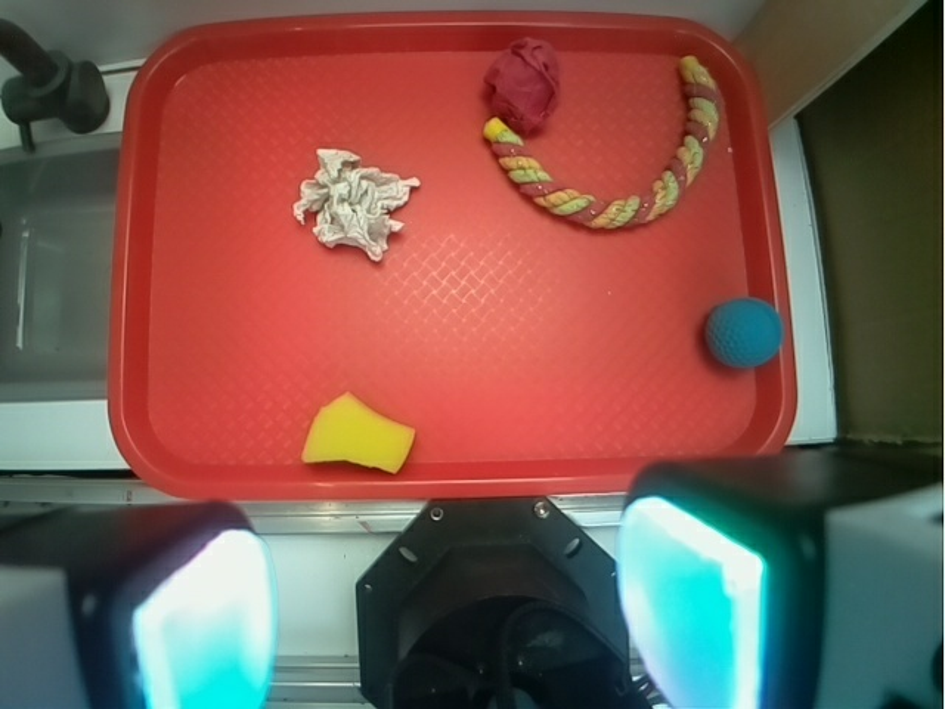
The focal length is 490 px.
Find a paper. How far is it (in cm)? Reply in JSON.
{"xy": [352, 201], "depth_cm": 28.3}
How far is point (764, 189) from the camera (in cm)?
29.7
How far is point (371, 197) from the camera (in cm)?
28.4
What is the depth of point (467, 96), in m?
0.310
